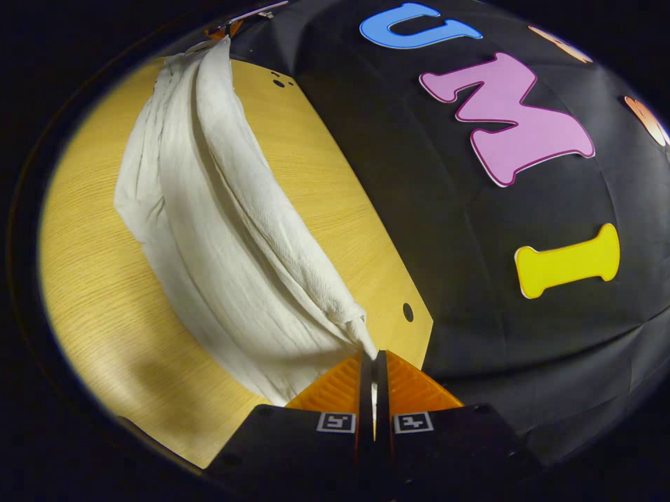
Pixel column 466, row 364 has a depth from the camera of 57.6 centimetres.
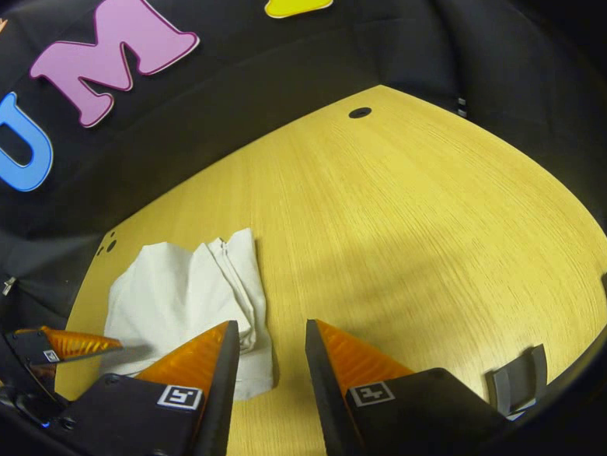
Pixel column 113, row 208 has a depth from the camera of 65.6 centimetres.
